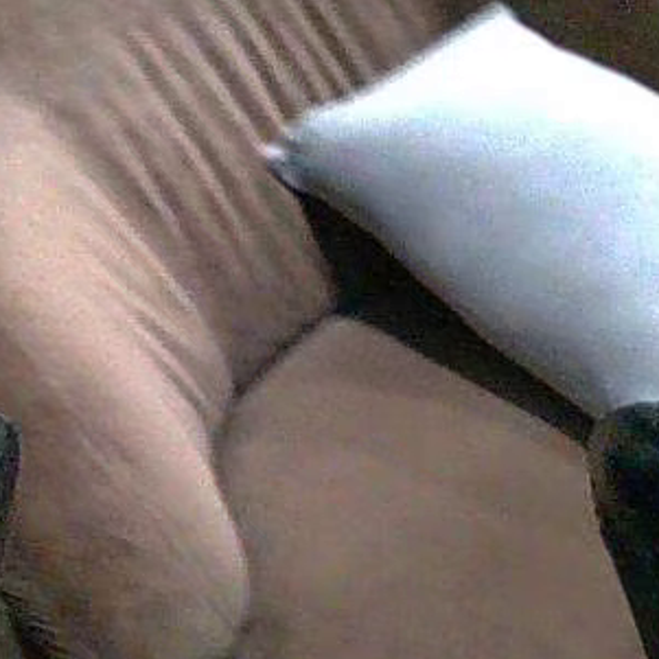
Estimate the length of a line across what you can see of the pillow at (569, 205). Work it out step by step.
Actual span ≈ 22.3 cm
Endpoints: (497, 345), (634, 83)
Span in pixels = sqrt((634 - 497)^2 + (345 - 83)^2) = 296 px
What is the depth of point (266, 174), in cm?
77.0
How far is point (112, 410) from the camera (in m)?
0.501
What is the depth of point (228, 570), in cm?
54.0
